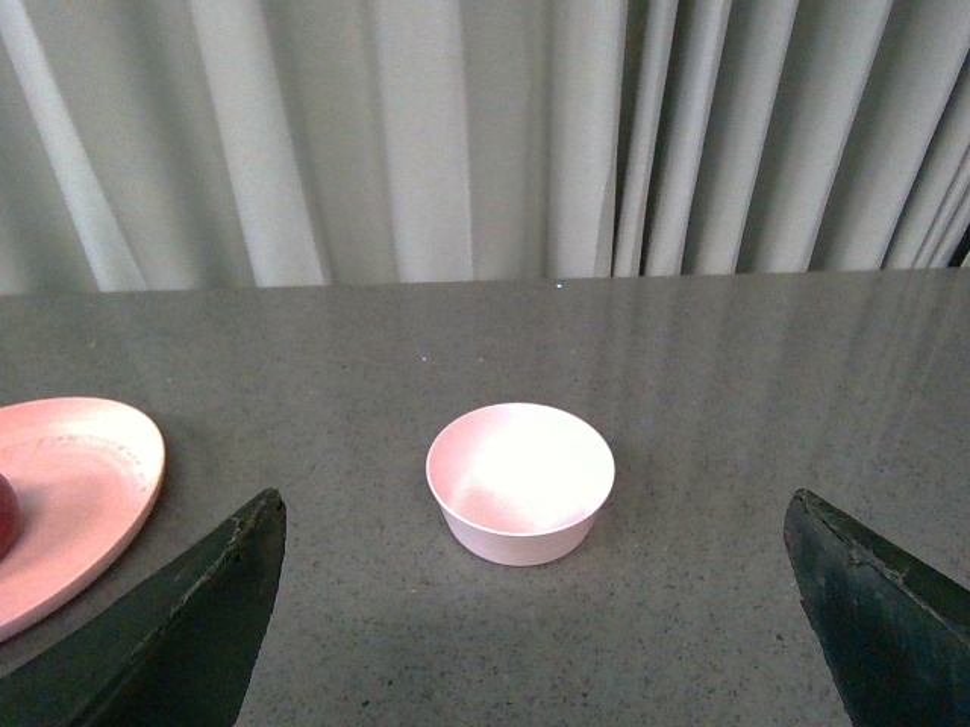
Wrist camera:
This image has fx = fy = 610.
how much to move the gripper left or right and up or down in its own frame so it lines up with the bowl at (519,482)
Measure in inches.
You'd move 0.6 inches to the right and 8.4 inches down.
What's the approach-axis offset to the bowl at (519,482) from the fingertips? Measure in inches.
10.1 inches in the pointing direction.
